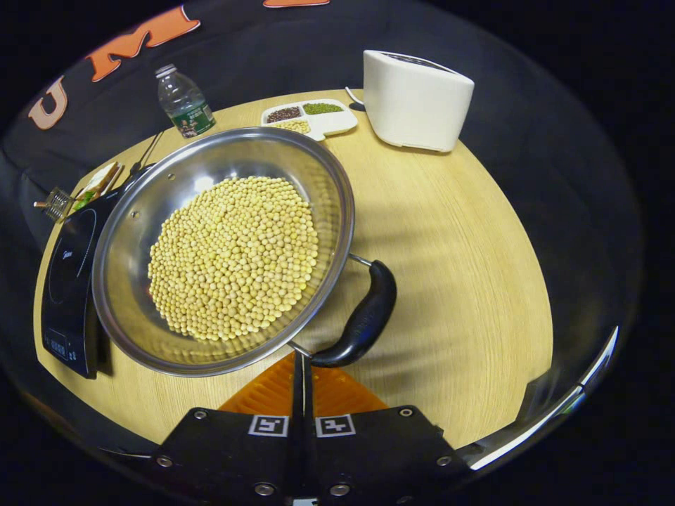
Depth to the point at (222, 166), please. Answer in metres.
Approx. 0.214 m.

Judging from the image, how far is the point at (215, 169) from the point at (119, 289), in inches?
Approx. 7.0 in.

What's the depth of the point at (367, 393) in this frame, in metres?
Approx. 0.086 m.

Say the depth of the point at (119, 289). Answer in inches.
Approx. 5.8 in.

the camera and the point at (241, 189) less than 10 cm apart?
No.

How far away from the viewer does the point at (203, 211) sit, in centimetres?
Approx. 20.6 cm.

